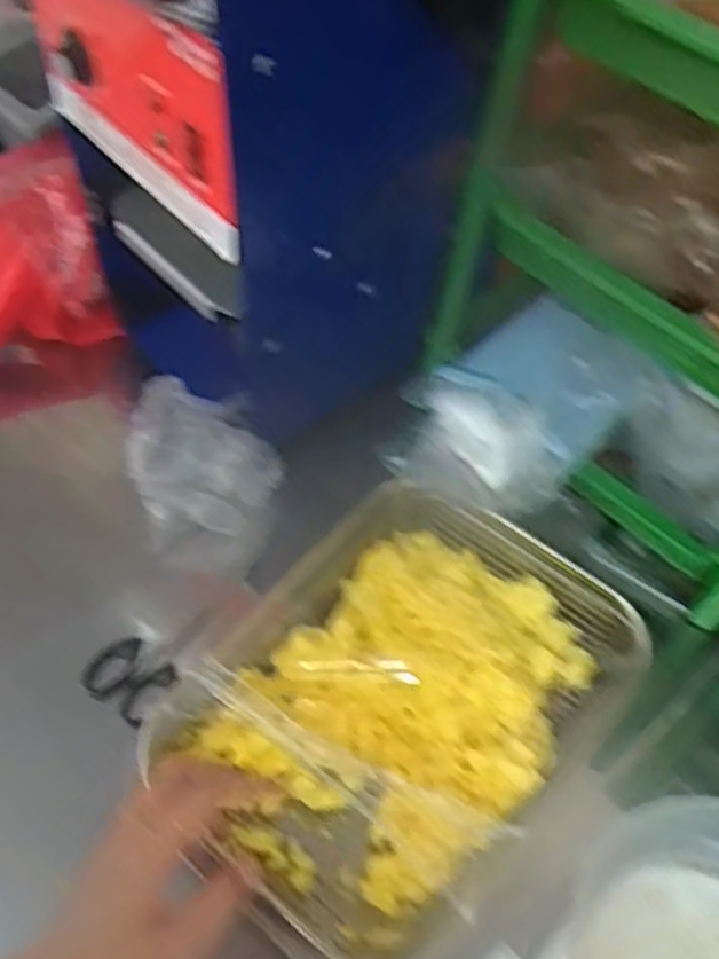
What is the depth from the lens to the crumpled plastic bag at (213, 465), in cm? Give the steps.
Edges: (177, 378), (178, 572)
Actual size across the view ≈ 14.4 cm
Size in pixels = √((178 − 177)² + (572 − 378)²) = 194 px
Focal length ≈ 910 px
Depth = focal length × actual size / size in pixels = 910 × 14.4 / 194 = 67.5 cm
